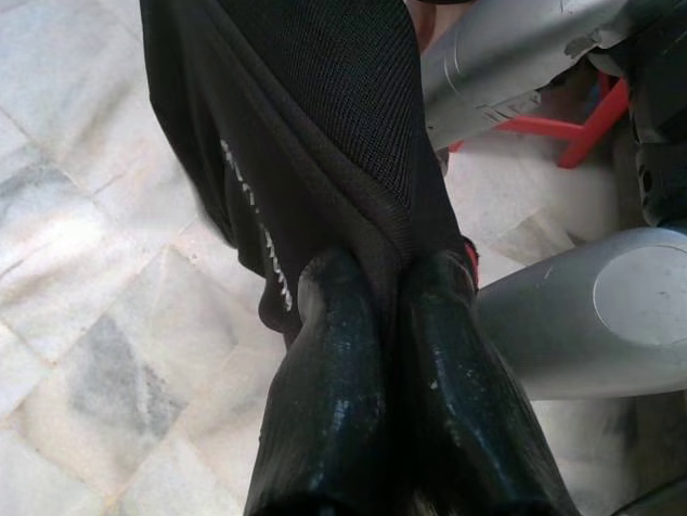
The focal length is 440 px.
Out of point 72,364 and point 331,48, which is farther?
point 72,364

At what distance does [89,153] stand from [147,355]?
43.0cm

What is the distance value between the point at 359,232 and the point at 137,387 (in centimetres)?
81.3

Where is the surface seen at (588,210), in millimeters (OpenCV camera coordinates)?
(535, -103, 943)

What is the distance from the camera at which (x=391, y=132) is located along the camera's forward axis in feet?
0.31

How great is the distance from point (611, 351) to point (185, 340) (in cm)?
71.7

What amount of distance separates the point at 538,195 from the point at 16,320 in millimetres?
1063

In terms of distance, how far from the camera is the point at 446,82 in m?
0.36

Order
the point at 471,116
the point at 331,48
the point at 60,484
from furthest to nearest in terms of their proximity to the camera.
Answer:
the point at 60,484, the point at 471,116, the point at 331,48

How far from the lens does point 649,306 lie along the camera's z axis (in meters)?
0.22

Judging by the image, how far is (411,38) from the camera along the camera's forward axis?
0.10 meters

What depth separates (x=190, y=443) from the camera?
0.75 m

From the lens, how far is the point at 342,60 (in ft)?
0.33

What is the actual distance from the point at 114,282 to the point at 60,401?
0.739ft

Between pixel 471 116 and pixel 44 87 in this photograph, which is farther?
pixel 44 87

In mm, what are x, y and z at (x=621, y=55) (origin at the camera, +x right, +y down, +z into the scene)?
(188, -137, 292)

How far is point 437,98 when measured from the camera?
0.38 meters

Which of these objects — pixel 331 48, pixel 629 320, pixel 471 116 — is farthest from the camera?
pixel 471 116

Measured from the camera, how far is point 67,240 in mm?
831

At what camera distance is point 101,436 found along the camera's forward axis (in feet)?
2.46

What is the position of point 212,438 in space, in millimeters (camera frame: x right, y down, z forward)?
(-229, 316, 756)

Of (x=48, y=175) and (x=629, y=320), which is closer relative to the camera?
(x=629, y=320)

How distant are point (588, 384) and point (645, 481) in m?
0.81
